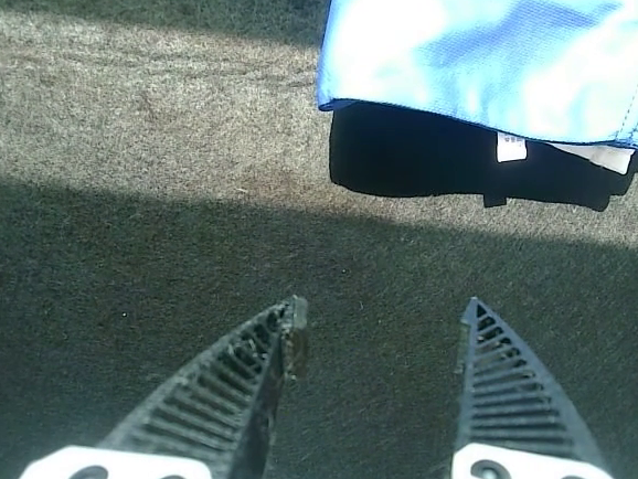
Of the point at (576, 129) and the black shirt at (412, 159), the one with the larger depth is the black shirt at (412, 159).
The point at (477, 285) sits 27.3 cm from the camera.
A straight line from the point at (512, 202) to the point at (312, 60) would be 13.3 cm long.
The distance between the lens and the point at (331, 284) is 26.4 cm.
